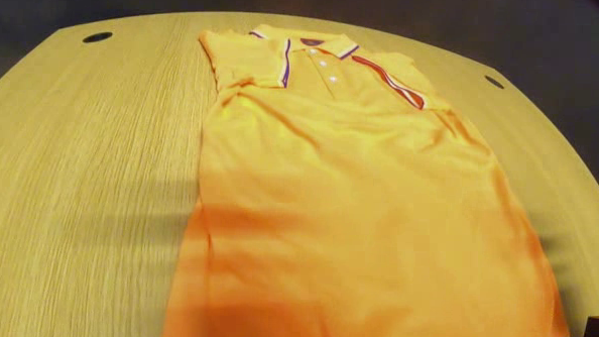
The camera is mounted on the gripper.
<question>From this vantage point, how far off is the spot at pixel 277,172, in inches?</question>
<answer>10.3 inches</answer>
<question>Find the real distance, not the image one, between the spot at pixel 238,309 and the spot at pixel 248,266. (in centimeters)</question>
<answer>3.3 centimeters</answer>
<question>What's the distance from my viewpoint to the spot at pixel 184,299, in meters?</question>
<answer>0.169 meters</answer>
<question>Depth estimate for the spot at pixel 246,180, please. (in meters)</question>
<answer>0.250 meters</answer>
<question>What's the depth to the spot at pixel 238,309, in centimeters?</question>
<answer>17.2 centimeters</answer>
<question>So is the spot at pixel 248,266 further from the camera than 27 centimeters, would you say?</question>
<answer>no</answer>
